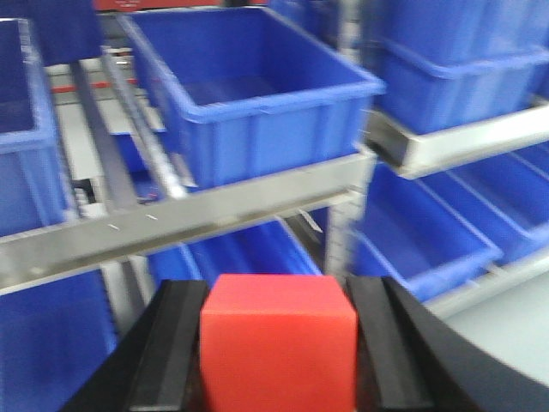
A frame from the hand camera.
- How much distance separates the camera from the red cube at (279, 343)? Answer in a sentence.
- Along the camera's viewing axis, the red cube at (279, 343) is 0.092 meters out.
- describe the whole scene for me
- blue plastic bins sit on a silver metal rack with an upper and a lower level, and the ones that can be seen into look mostly empty. at the bottom of the view, a dark gripper has a red block between its fingers. the background is a bit blurry, especially on the right.
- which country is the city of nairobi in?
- nairobi is in kenya.
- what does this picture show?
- a dark gripper holds a red block in front of metal racks filled with blue plastic bins.
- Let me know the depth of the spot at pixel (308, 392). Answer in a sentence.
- The range from the camera to the spot at pixel (308, 392) is 0.095 meters.
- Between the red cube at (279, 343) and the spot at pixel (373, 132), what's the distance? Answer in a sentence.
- The distance from the red cube at (279, 343) to the spot at pixel (373, 132) is 0.994 meters.
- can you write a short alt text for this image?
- a red block in a gripper facing shelves of blue bins.
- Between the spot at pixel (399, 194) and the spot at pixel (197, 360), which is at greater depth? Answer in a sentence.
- In terms of distance to the camera, between the spot at pixel (399, 194) and the spot at pixel (197, 360) the larger belongs to the spot at pixel (399, 194).
